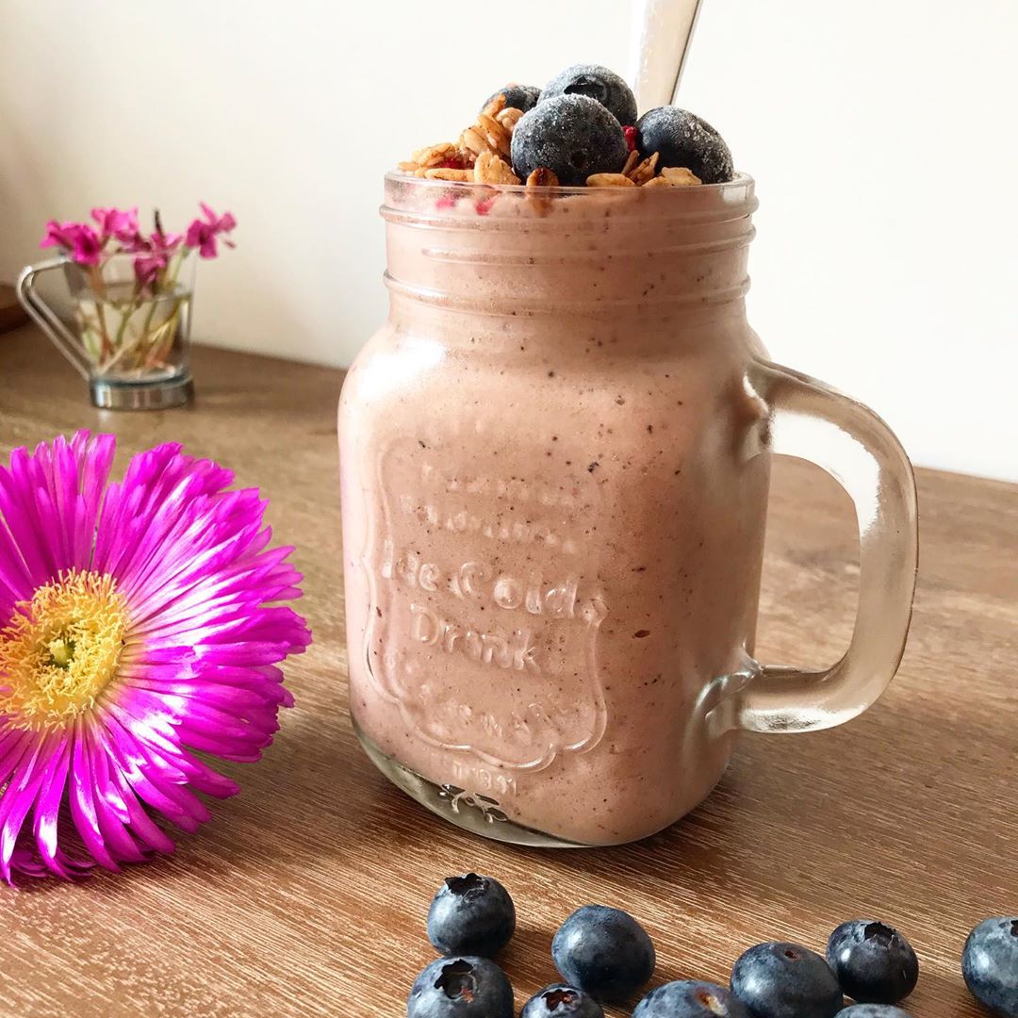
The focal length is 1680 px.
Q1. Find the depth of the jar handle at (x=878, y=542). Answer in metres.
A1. 0.335

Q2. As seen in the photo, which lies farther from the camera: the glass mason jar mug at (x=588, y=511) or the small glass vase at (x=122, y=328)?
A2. small glass vase

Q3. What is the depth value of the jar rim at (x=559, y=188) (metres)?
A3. 0.306

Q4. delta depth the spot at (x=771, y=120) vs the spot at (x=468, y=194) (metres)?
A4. 0.256

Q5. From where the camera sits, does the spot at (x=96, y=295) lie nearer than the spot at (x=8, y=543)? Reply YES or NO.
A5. NO

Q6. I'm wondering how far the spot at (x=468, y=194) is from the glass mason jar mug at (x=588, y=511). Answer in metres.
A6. 0.063

